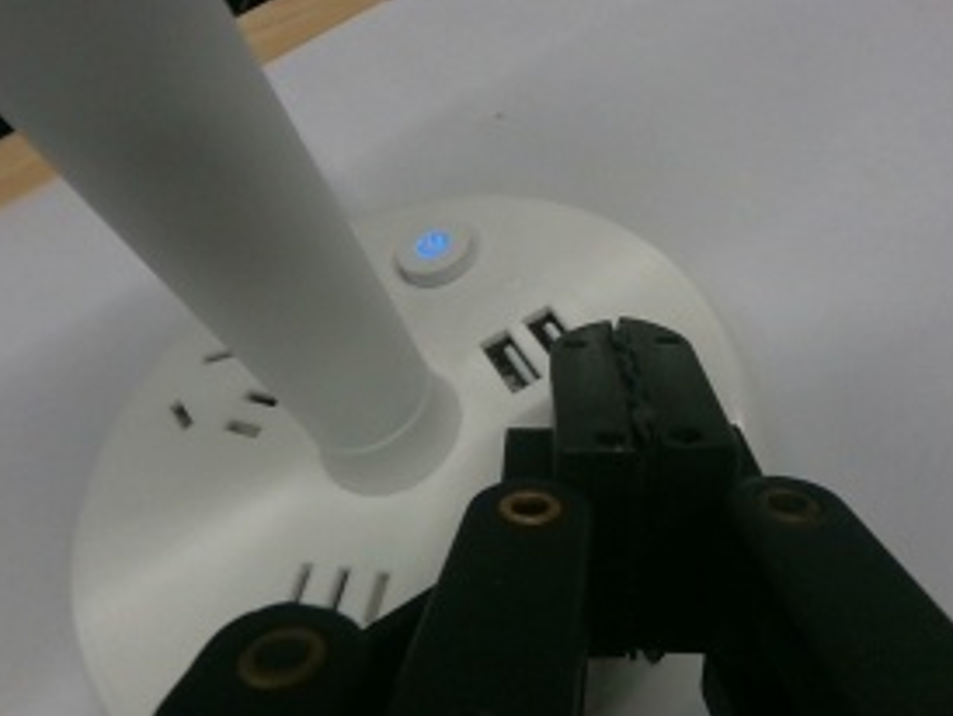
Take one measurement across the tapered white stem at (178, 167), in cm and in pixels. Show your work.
Actual size ≈ 2.2 cm
Edges: (114, 228), (269, 82)
Size in the image = √((269 − 114)² + (228 − 82)²) = 213 px
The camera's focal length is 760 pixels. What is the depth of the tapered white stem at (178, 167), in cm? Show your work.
Depth = focal length × actual size / size in the image = 760 × 2.2 / 213 = 7.8 cm
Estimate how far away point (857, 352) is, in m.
0.151
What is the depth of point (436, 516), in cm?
11.6
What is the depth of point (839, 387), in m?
0.147
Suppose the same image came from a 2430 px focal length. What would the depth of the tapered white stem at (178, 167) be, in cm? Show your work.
Depth = focal length × actual size / size in the image = 2430 × 2.2 / 213 = 25.1 cm
